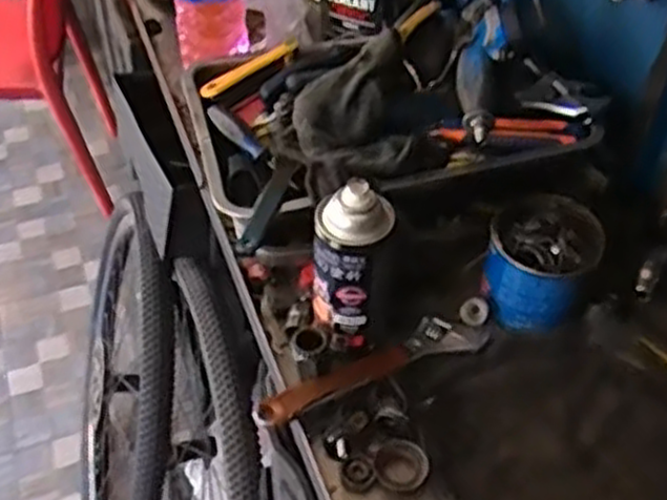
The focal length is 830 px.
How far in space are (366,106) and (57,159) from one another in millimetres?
1706

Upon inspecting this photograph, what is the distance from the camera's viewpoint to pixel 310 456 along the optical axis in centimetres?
67.9

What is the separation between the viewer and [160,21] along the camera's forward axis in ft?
3.803

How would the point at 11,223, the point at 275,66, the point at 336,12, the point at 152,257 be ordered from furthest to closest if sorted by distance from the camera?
1. the point at 11,223
2. the point at 152,257
3. the point at 336,12
4. the point at 275,66

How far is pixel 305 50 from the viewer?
940 millimetres

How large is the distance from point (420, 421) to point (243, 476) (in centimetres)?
39.3

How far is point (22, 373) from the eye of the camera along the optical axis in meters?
1.770

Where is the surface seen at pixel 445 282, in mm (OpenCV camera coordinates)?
(110, 31, 811)

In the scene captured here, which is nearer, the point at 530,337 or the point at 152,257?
the point at 530,337

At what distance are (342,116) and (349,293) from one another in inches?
7.82

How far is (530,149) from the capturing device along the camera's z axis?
31.06 inches

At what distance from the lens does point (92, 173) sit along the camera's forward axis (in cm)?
225.0

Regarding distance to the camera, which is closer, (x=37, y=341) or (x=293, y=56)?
(x=293, y=56)

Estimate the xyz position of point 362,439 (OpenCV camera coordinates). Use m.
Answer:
(0.025, 0.158, 0.689)

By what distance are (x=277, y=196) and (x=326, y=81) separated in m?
0.134

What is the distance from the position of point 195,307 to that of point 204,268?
0.221 ft

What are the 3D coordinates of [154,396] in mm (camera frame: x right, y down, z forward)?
(-270, 222, 1260)

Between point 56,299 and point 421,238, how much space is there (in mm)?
1359

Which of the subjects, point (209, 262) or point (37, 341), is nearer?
point (209, 262)

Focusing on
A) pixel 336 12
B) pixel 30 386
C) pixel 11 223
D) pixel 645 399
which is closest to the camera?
pixel 645 399

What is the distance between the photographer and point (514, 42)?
840 mm

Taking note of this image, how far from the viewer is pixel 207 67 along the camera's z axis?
924 millimetres

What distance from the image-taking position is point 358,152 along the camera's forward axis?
30.08 inches
